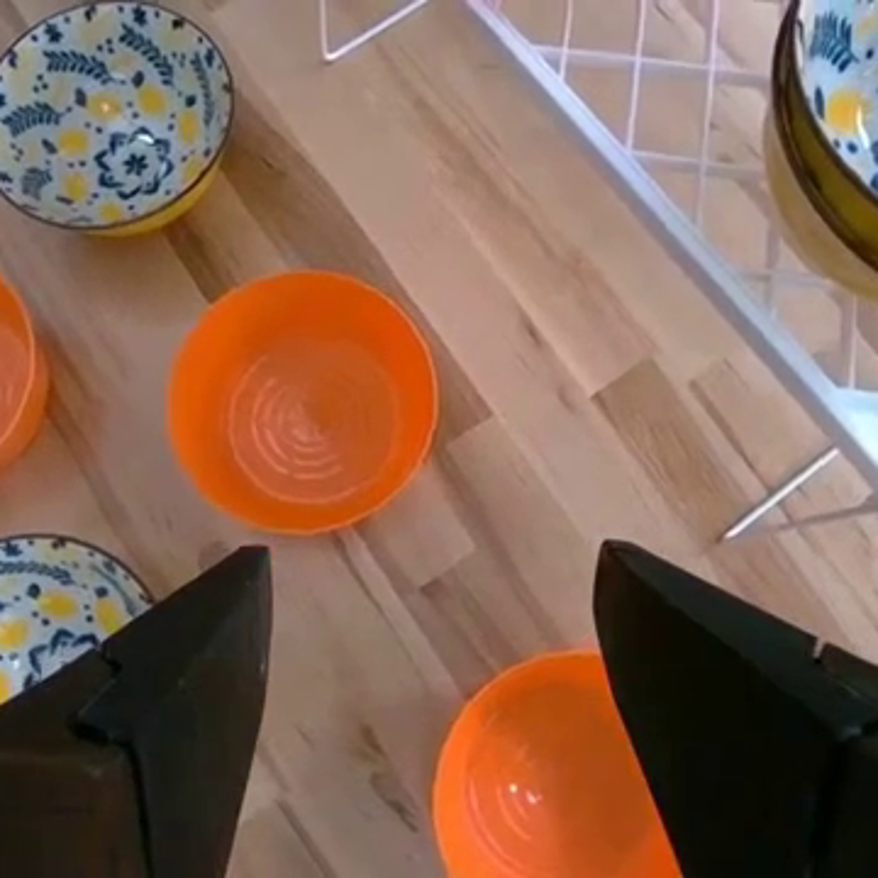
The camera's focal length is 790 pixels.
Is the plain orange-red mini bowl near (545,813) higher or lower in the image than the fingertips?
lower
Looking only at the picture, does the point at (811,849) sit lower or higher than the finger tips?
lower
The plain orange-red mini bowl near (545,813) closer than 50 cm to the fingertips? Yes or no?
yes
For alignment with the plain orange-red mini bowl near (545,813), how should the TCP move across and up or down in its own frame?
0.067 m right, 0.225 m down
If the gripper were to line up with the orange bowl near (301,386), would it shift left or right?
left
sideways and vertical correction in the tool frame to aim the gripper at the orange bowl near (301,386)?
0.046 m left, 0.057 m down
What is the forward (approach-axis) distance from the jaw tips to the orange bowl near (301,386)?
~0.284 m
